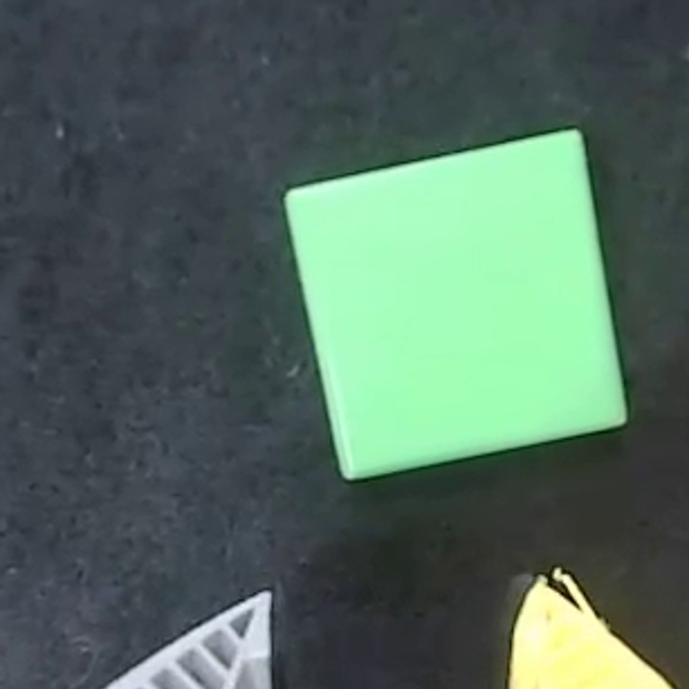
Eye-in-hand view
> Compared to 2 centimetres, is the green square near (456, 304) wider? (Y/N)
Y.
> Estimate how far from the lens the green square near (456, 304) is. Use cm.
12.0 centimetres.
